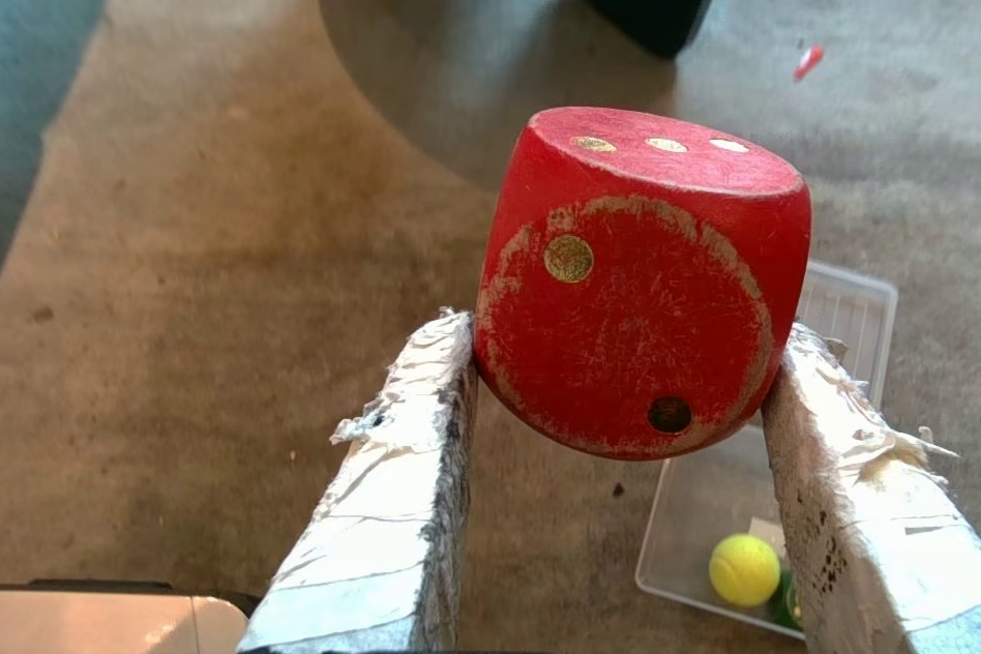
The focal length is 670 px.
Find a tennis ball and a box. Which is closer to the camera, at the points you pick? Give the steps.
Tennis ball: at (745, 568), depth ≈ 61.9 cm
Box: at (694, 517), depth ≈ 69.1 cm
Compare the depths: 61.9 < 69.1
Closer: tennis ball
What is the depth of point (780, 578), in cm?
62.0
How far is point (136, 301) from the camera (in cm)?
78.3
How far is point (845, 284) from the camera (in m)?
0.78
